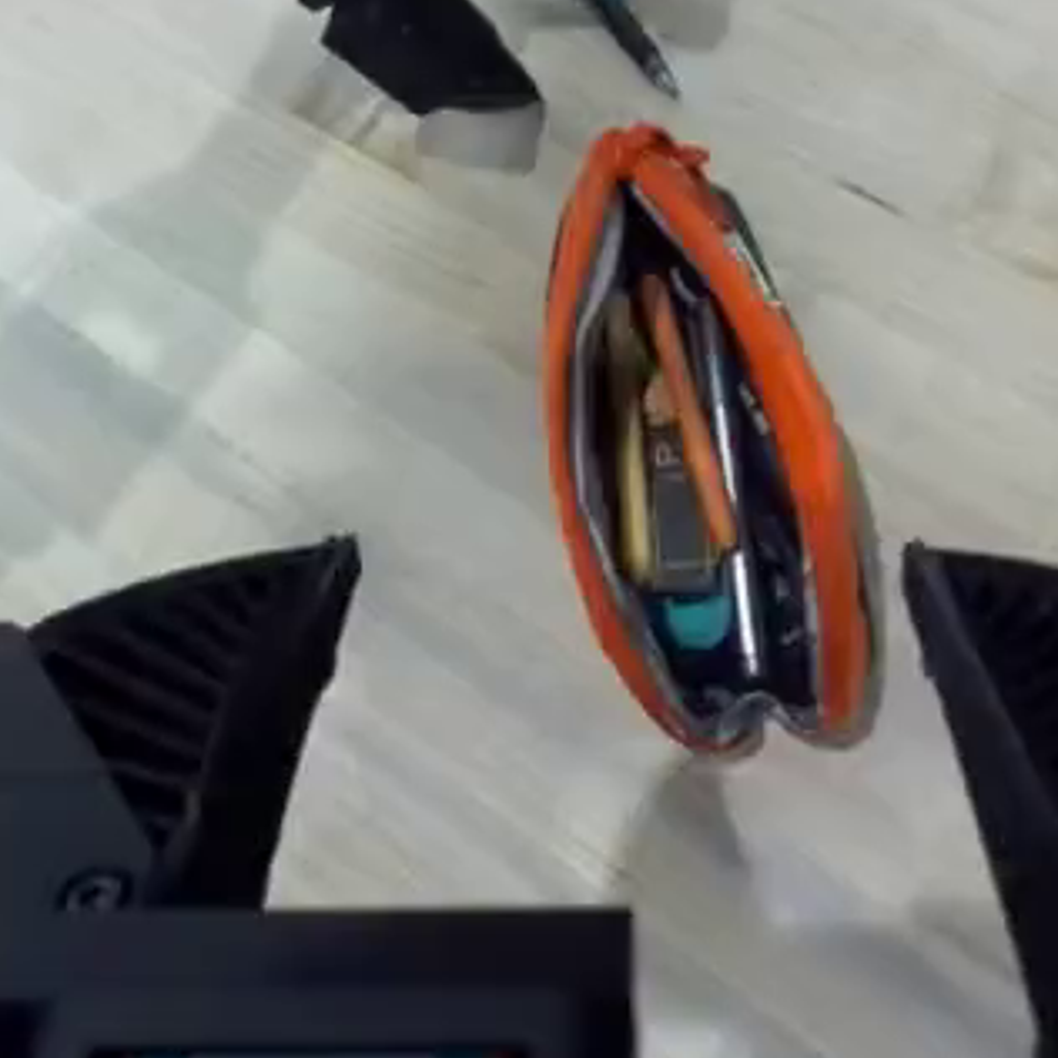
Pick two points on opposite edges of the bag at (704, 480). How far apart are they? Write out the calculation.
Actual span ≈ 21.3 cm
Opposite edges: (626, 129), (760, 731)
Span in the image = √((760 − 626)² + (731 − 129)²) = 617 px
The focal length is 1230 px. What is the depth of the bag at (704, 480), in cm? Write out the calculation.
Depth = focal length × actual span ÷ span in the image = 1230 × 21.3 ÷ 617 = 42.5 cm
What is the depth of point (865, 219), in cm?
49.5
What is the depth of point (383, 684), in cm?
47.7
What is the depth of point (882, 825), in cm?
43.0
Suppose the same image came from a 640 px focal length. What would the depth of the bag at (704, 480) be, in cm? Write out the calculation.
Depth = focal length × actual span ÷ span in the image = 640 × 21.3 ÷ 617 = 22.1 cm
